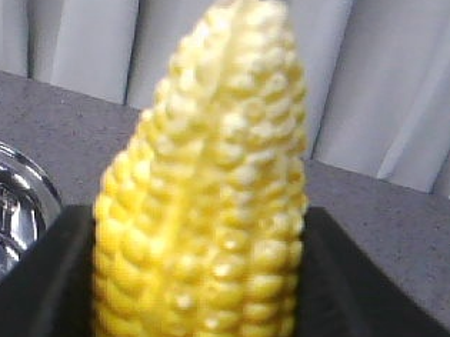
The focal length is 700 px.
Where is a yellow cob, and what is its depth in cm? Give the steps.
Location: (202, 200)
Edges: (95, 215), (302, 225)
Span in pixels = sqrt((302 - 95)^2 + (225 - 215)^2) = 207 px
Physical span ≈ 3.2 cm
Depth = focal length * physical span / span in pixels = 700 * 3.2 / 207 = 10.8 cm
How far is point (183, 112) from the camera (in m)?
0.104
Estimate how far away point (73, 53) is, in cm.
89.1
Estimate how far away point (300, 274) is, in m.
0.106
